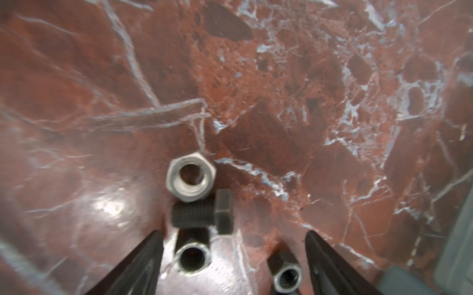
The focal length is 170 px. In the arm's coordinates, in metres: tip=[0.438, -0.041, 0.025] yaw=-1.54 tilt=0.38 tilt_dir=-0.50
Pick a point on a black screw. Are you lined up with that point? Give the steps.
Black screw: at (202, 216)
Where the gripper would land: (229, 226)
Error right in the image ≈ -0.018 m
Error up in the image ≈ 0.015 m
Image right, in the arm's axes = (cos(yaw), sin(yaw)) = (cos(-1.54), sin(-1.54)) = (0.031, -1.000)
Image up, in the arm's axes = (-sin(yaw), cos(yaw)) = (1.000, 0.031)
Move = error right × image right + error up × image up = -0.018 × (0.031, -1.000) + 0.015 × (1.000, 0.031) = (0.014, 0.018) m
Target = tip + move = (0.438, -0.041) + (0.014, 0.018) = (0.452, -0.023) m
Length of the move = √(0.014² + 0.018²) = 0.023 m
Lined up (within 0.02 m)? 0.023 ≥ 0.02, so no
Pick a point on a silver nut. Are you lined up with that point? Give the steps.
Silver nut: at (190, 176)
Where the gripper would land: (229, 226)
Error right in the image ≈ -0.024 m
Error up in the image ≈ 0.033 m
Image right, in the arm's axes = (cos(yaw), sin(yaw)) = (cos(-1.54), sin(-1.54)) = (0.031, -1.000)
Image up, in the arm's axes = (-sin(yaw), cos(yaw)) = (1.000, 0.031)
Move = error right × image right + error up × image up = -0.024 × (0.031, -1.000) + 0.033 × (1.000, 0.031) = (0.032, 0.025) m
Target = tip + move = (0.438, -0.041) + (0.032, 0.025) = (0.470, -0.016) m
Length of the move = √(0.032² + 0.025²) = 0.041 m
Lined up (within 0.02 m)? 0.041 ≥ 0.02, so no
